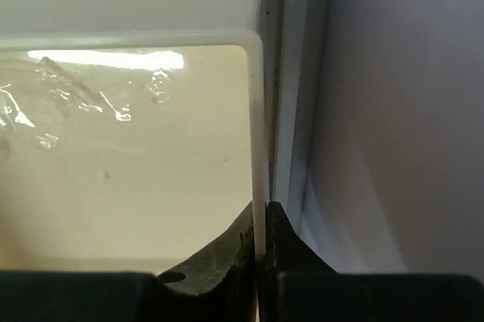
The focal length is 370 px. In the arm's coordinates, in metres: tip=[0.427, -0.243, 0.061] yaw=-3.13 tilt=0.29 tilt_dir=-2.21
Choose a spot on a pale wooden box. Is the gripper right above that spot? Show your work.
Pale wooden box: at (111, 156)
Where the gripper would land: (255, 161)
Gap right in the image: about -0.066 m
Gap up in the image: about 0.005 m
Image right, in the arm's axes = (cos(yaw), sin(yaw)) = (cos(-3.13), sin(-3.13)) = (-1.000, -0.012)
Image up, in the arm's axes = (-sin(yaw), cos(yaw)) = (0.012, -1.000)
Move = gap right * image right + gap up * image up = -0.066 * (-1.000, -0.012) + 0.005 * (0.012, -1.000) = (0.066, -0.004) m
Goal = tip + move = (0.427, -0.243) + (0.066, -0.004) = (0.493, -0.247) m
Distance to move = sqrt(0.066^2 + (-0.004)^2) = 0.066 m
Lined up (within 0.02 m)? 0.066 >= 0.02, so no
